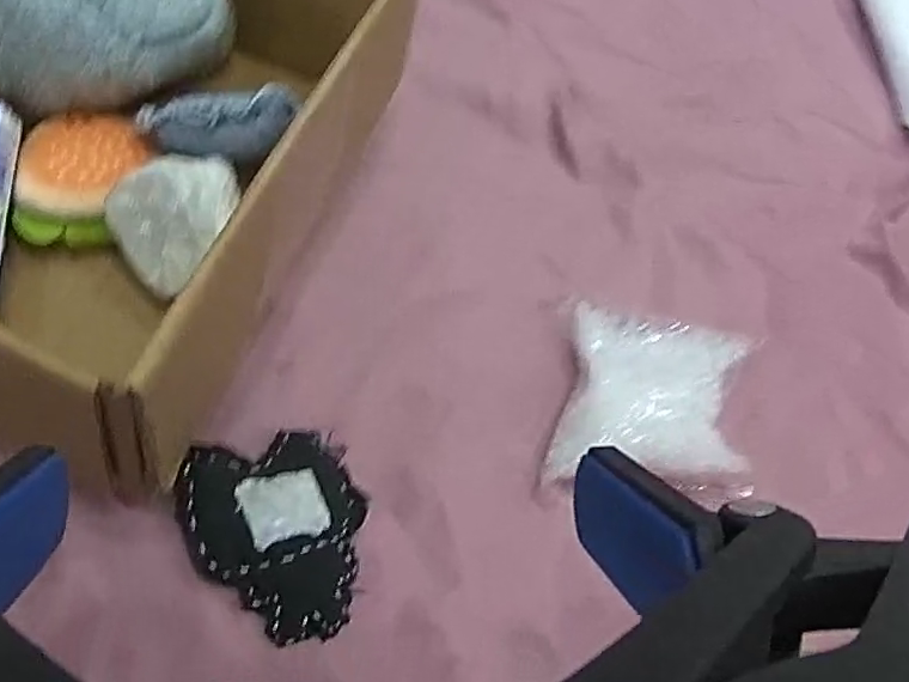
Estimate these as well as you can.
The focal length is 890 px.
(1) The black stitched fabric heart — depth (centimetres)? Don't use digits.
Solution: Twenty-six centimetres
(2) Compare the depth of the cardboard box at pixel (50,384) and the grey plush ball. Which is farther?
Solution: The grey plush ball
(3) What's the minimum gripper opening that fits around the black stitched fabric heart (centimetres)? Don't use digits.
Solution: Five centimetres
